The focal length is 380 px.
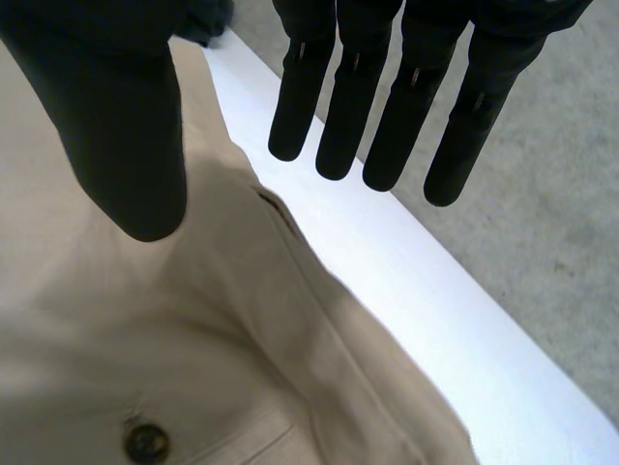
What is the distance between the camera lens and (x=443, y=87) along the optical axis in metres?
0.590

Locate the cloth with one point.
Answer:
(194, 339)

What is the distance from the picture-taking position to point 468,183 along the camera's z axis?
1.976ft

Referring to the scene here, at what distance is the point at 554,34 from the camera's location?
514 mm
